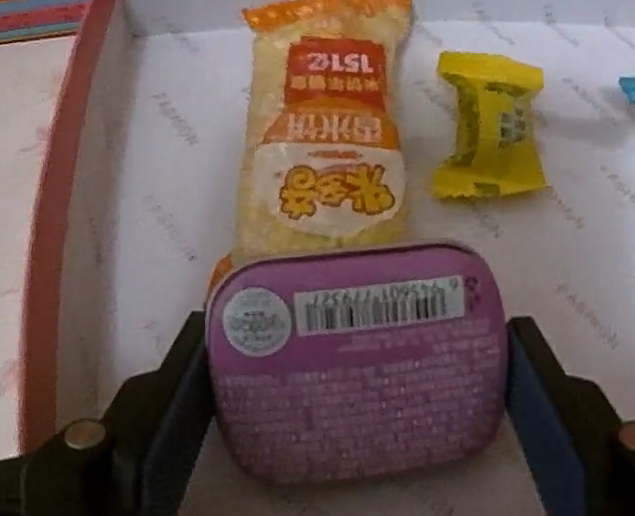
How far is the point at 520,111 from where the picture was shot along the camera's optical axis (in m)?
0.140

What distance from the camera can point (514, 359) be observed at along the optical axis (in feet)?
0.350

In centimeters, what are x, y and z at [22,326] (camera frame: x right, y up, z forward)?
(-6.0, -1.5, 10.2)

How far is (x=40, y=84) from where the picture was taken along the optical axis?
0.549ft

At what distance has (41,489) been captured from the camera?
0.227 ft

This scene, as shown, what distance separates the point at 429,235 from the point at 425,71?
57mm

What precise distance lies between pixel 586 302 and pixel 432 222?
48 millimetres

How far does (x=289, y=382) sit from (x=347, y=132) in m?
0.060

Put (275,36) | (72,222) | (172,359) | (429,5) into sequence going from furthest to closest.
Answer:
(429,5)
(275,36)
(72,222)
(172,359)

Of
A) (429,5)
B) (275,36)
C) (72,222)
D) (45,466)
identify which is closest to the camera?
(45,466)

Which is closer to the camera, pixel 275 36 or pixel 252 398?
pixel 252 398

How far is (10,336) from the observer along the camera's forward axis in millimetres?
134

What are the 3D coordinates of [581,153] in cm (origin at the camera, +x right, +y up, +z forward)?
(8.1, 3.1, 15.6)

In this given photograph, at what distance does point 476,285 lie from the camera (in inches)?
4.38

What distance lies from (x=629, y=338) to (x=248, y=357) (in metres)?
0.101

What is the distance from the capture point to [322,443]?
0.106 meters

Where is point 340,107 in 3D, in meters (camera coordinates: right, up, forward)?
(0.006, 0.037, 0.133)

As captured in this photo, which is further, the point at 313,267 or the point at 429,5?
the point at 429,5

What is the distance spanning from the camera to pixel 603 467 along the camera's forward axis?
0.238ft

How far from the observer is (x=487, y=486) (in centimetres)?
12.1

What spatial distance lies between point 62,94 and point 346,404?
0.322ft

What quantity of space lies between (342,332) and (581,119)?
0.112m

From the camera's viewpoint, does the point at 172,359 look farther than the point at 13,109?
No
